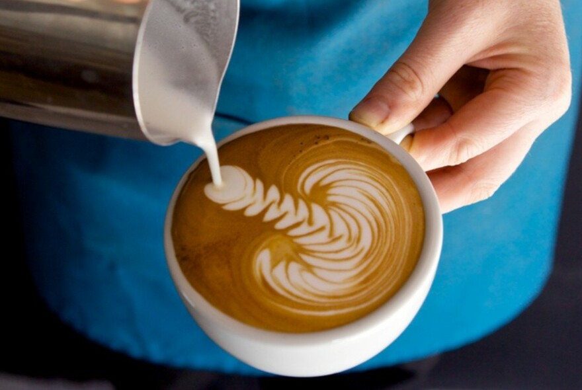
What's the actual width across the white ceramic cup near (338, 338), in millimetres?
102 mm.
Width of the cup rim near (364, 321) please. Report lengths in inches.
4.3 in.
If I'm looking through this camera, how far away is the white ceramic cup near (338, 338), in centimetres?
34.9 cm.
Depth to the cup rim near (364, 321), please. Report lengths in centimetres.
35.4 cm.
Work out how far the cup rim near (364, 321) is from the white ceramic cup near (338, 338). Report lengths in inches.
0.5 in.
